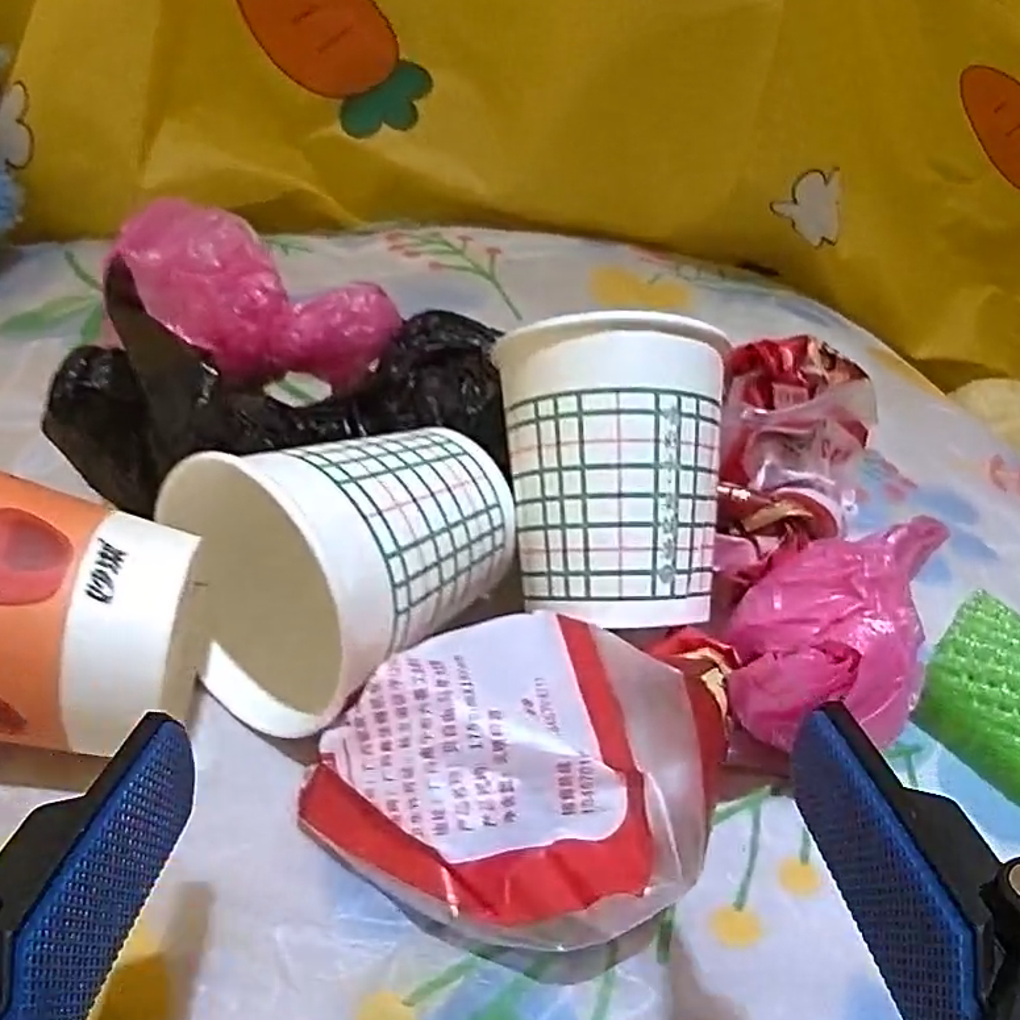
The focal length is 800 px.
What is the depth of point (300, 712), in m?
0.183
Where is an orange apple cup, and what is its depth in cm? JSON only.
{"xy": [4, 588], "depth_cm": 13.4}
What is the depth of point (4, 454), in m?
0.261
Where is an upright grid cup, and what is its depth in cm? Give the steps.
Position in the image: (616, 470)
Endpoints: (510, 462), (717, 478)
Size in pixels = sqrt((717 - 510)**2 + (478 - 462)**2) = 208 px
Physical size ~ 5.4 cm
Depth = focal length * physical size / size in pixels = 800 * 5.4 / 208 = 20.8 cm
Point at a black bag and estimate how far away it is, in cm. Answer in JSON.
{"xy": [241, 404], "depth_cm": 20.0}
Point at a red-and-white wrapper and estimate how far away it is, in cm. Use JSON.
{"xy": [517, 786], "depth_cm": 14.1}
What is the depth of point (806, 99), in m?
0.427
